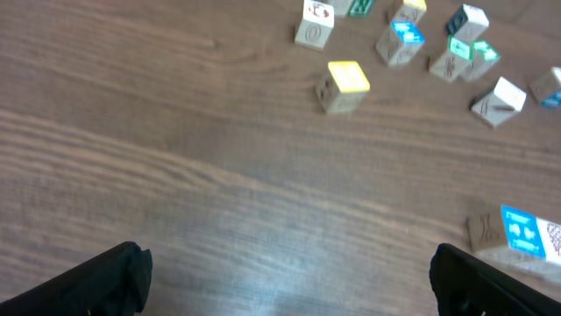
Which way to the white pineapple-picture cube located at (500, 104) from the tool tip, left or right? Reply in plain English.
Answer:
The lateral correction needed for the white pineapple-picture cube located at (500, 104) is to the right.
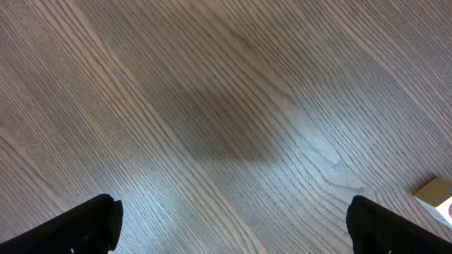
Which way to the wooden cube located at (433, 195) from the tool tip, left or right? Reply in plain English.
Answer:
The lateral correction needed for the wooden cube located at (433, 195) is to the right.
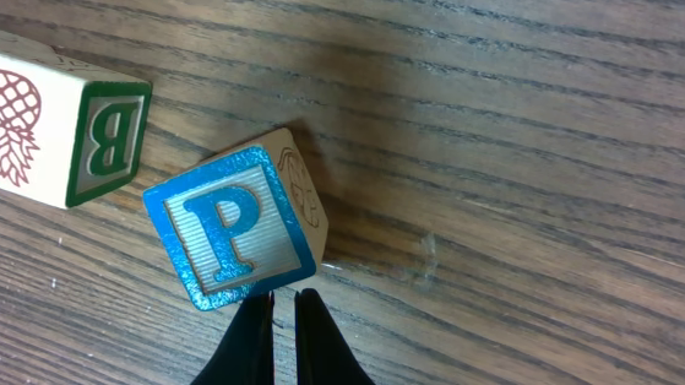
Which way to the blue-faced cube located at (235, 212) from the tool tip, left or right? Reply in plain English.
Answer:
The lateral correction needed for the blue-faced cube located at (235, 212) is to the left.
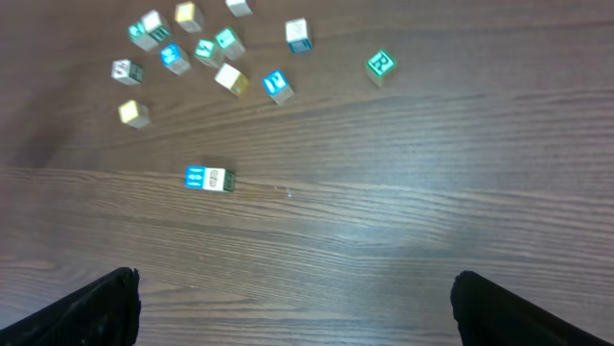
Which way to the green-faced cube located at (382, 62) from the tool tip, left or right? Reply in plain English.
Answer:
The lateral correction needed for the green-faced cube located at (382, 62) is to the right.
